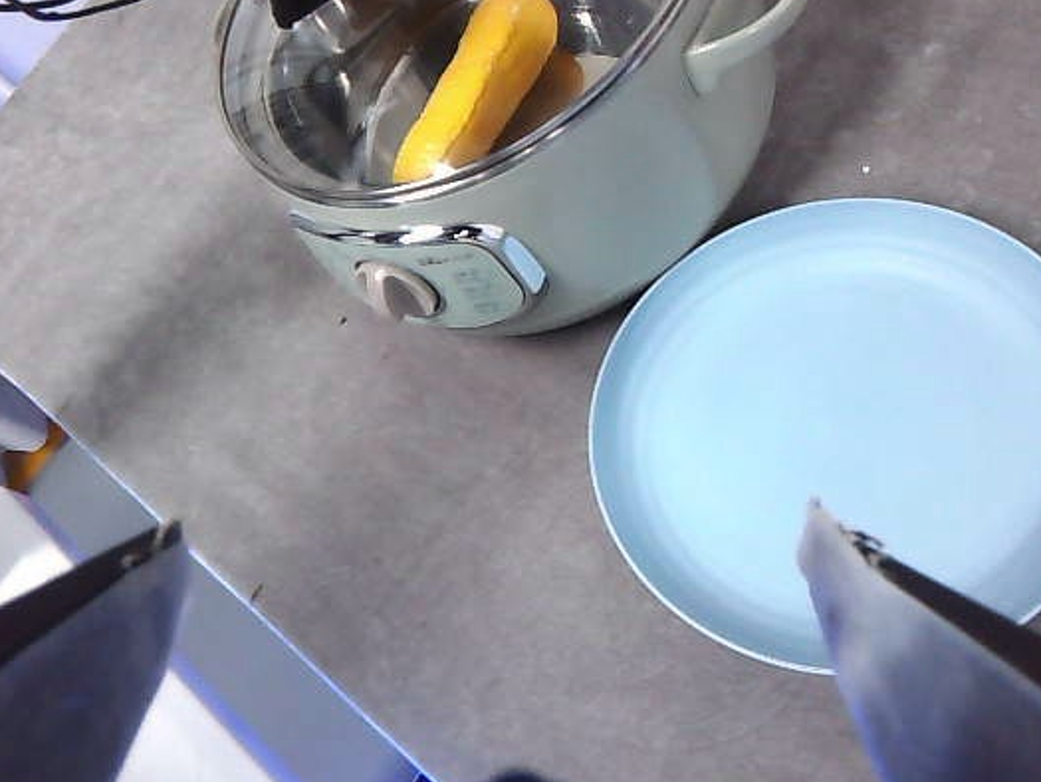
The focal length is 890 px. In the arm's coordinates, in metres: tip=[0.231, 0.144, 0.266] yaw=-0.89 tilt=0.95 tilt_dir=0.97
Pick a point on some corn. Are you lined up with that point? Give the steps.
Corn: pixel (480, 68)
Going straight down, the gripper lands at: (745, 760)
Gap right in the image ≈ -0.076 m
Gap up in the image ≈ 0.301 m
Image right, in the arm's axes = (cos(yaw), sin(yaw)) = (cos(-0.89), sin(-0.89)) = (0.629, -0.777)
Image up, in the arm's axes = (-sin(yaw), cos(yaw)) = (0.777, 0.629)
Move = gap right × image right + gap up × image up = -0.076 × (0.629, -0.777) + 0.301 × (0.777, 0.629) = (0.186, 0.248) m
New position = tip + move = (0.231, 0.144) + (0.186, 0.248) = (0.417, 0.392) m
Distance to move = √(0.186² + 0.248²) = 0.310 m
Lined up (within 0.02 m)? 0.310 ≥ 0.02, so no
